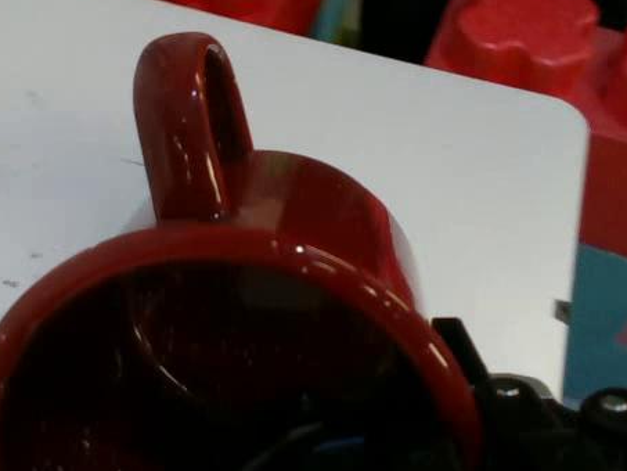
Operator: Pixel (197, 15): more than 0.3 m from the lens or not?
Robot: yes
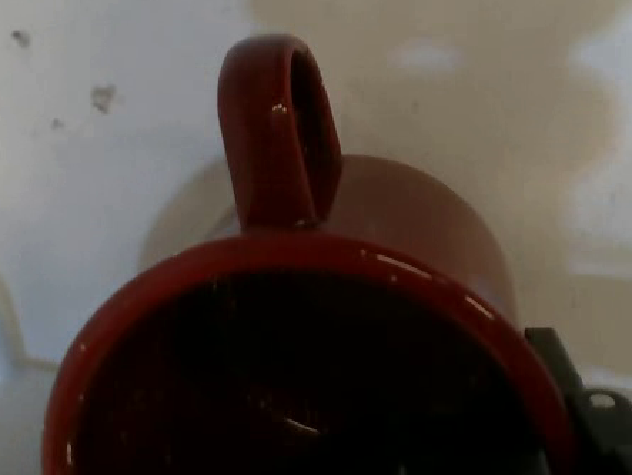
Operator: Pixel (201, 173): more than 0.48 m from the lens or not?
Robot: no
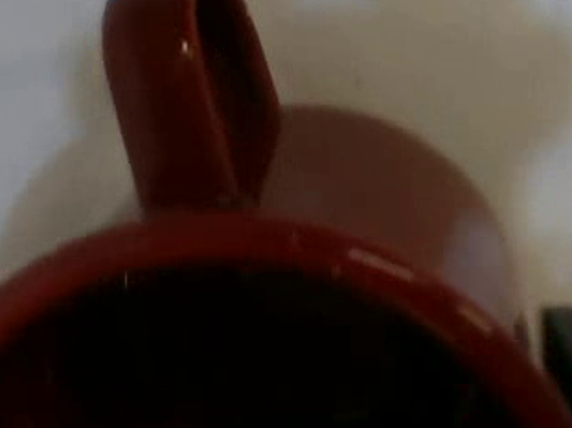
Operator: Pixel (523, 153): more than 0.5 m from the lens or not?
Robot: no
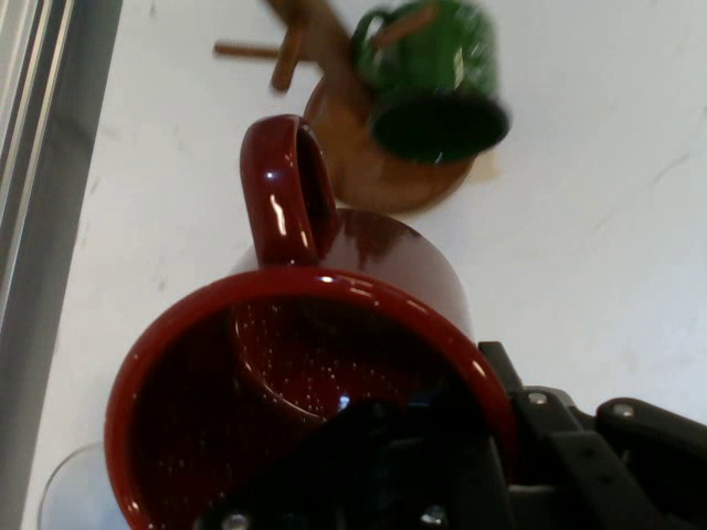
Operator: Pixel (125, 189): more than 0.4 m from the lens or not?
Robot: yes
